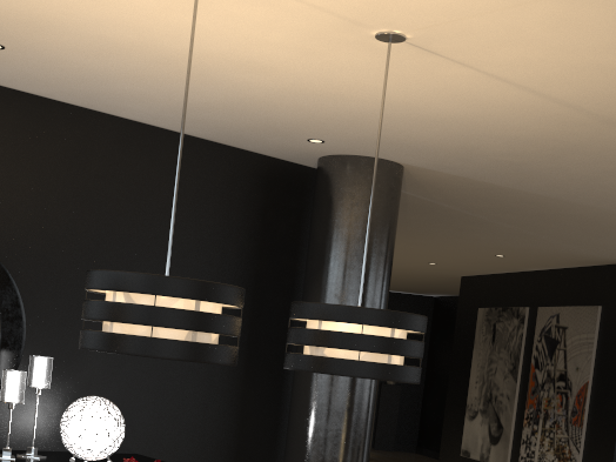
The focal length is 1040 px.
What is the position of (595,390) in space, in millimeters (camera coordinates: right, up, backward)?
(2916, -1618, -10564)

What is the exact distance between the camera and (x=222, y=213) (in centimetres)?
664

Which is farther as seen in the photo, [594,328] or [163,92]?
[594,328]

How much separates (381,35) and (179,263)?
2643 mm

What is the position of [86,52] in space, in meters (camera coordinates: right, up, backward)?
(-1.01, 0.80, -4.88)

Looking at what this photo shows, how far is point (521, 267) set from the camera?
39.3ft

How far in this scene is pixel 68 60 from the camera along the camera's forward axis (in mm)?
5052

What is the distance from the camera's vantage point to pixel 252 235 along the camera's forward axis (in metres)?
6.78

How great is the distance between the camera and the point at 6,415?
5629 mm

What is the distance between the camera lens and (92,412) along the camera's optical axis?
5.40m

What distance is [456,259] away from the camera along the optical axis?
466 inches

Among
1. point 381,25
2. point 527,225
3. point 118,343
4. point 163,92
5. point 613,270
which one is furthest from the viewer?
point 613,270

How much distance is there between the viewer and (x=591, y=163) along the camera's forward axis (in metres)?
6.12

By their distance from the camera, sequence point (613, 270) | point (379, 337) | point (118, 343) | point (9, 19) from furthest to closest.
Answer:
1. point (613, 270)
2. point (9, 19)
3. point (379, 337)
4. point (118, 343)

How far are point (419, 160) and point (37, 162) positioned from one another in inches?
90.2

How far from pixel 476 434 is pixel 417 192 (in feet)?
19.1

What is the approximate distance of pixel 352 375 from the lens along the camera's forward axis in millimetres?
3782

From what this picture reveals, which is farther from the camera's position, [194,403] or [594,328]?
[594,328]

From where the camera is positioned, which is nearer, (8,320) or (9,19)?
(9,19)

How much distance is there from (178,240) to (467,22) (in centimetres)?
292

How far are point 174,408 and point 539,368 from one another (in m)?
6.24

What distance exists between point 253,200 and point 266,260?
0.40 meters

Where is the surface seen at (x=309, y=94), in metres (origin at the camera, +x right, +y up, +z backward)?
(0.00, 0.65, -5.22)
